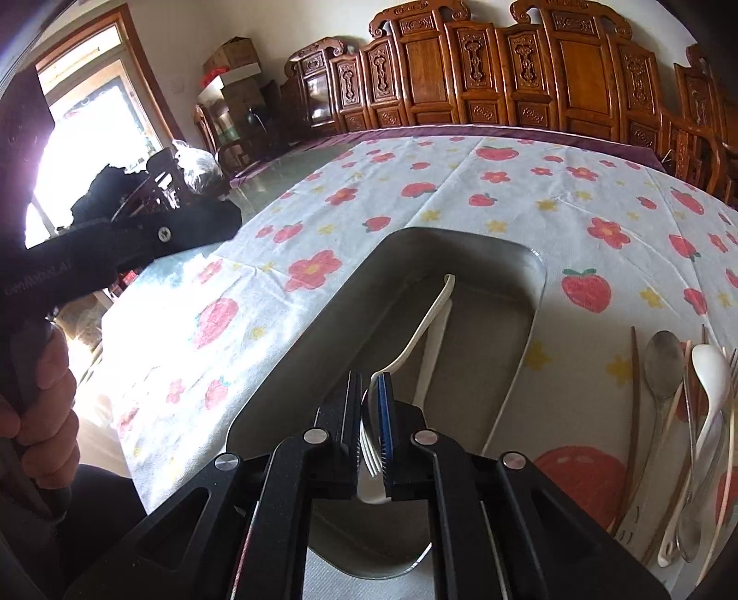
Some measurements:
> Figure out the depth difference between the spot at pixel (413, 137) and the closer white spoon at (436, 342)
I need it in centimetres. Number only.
39.1
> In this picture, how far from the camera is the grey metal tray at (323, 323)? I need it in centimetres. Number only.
18.0
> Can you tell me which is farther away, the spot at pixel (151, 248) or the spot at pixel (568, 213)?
spot at pixel (568, 213)
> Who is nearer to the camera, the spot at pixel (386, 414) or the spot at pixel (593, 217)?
spot at pixel (386, 414)
